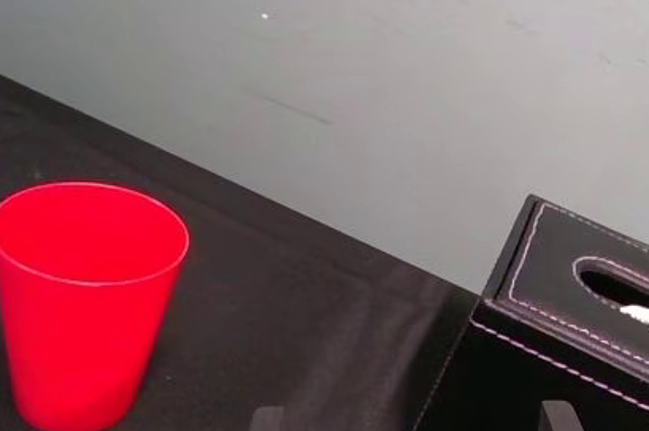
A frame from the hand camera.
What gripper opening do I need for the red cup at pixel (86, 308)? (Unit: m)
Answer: 0.058
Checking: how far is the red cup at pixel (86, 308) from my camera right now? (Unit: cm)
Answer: 19.5
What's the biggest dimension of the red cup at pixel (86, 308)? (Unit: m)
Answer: 0.094
